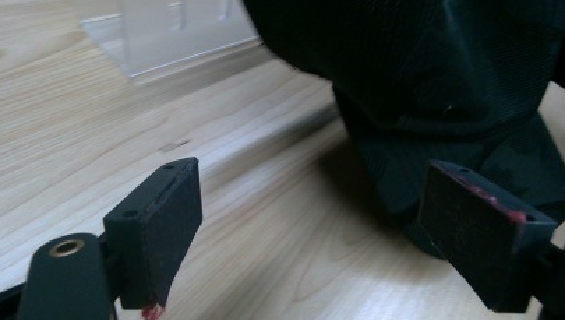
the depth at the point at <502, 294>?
Its depth is about 0.067m.
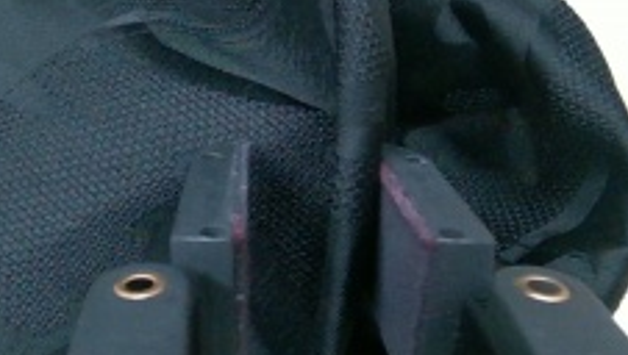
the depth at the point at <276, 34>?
Its depth is about 0.123m.
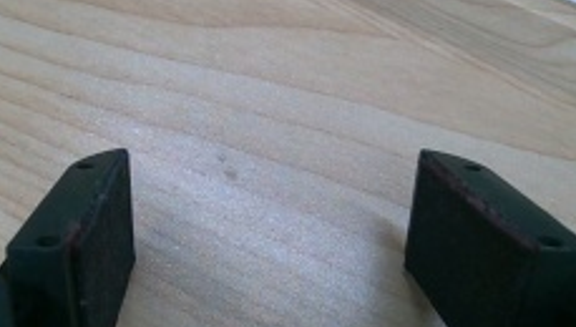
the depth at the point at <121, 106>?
Its depth is about 0.130m.
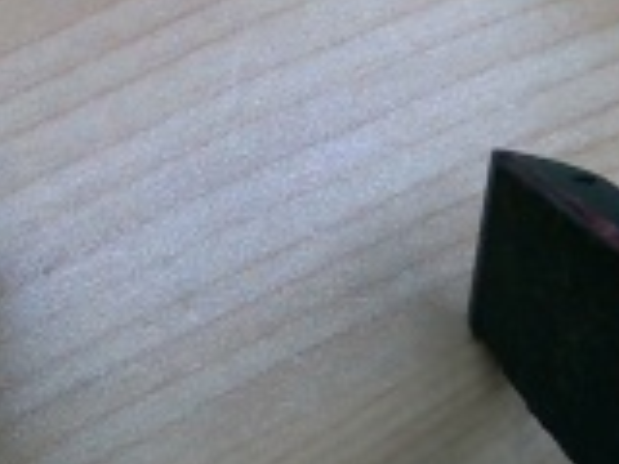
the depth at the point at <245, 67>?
Its depth is about 0.152m.
